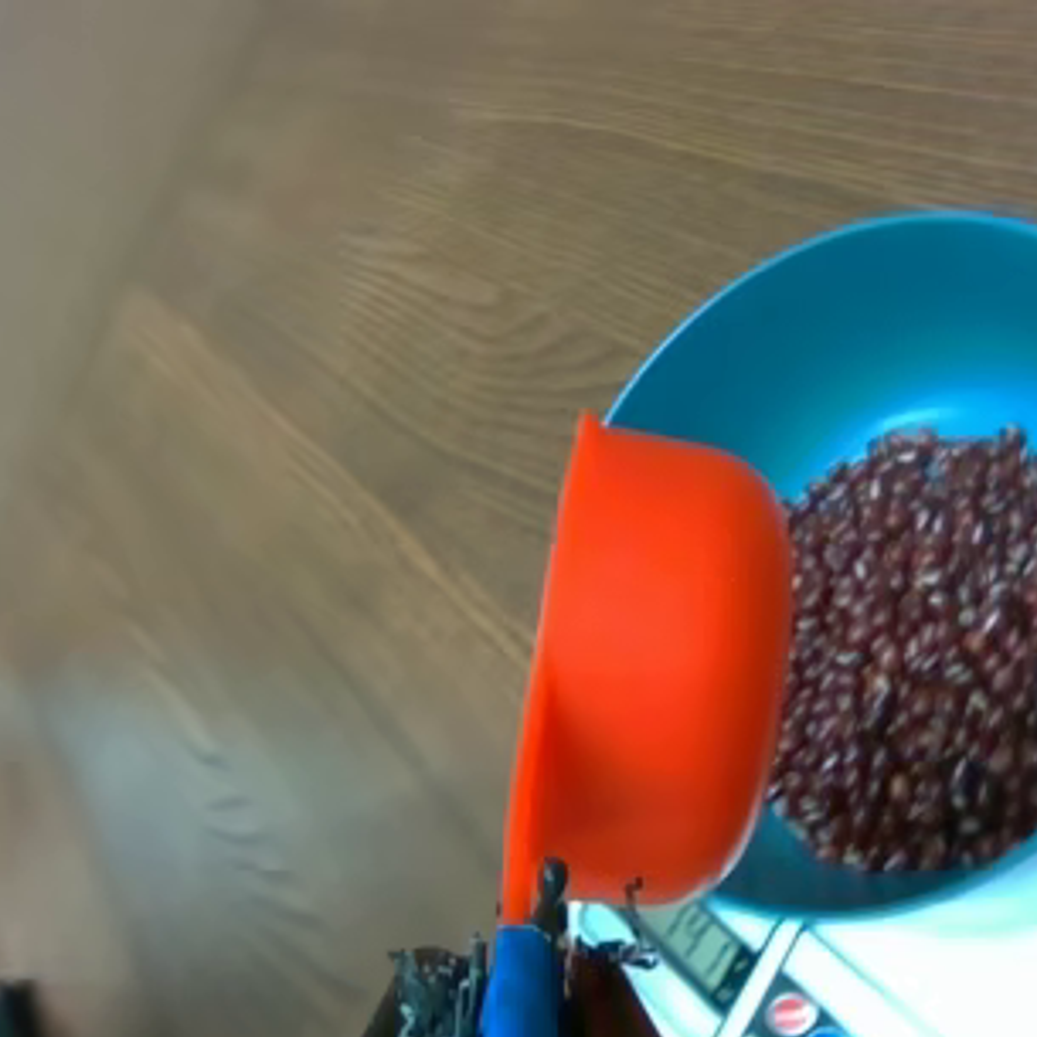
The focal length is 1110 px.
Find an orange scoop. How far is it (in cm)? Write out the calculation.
Location: (668, 589)
Edges: (620, 900), (696, 447)
Span in pixels = √((696 - 620)² + (900 - 447)²) = 459 px
True span ≈ 5.5 cm
Distance from the camera = focal length · true span / span in pixels = 1110 · 5.5 / 459 = 13.3 cm
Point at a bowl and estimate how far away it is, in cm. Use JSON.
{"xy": [946, 321], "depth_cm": 28.4}
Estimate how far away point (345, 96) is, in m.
0.729
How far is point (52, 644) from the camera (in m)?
0.776
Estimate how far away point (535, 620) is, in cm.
45.7
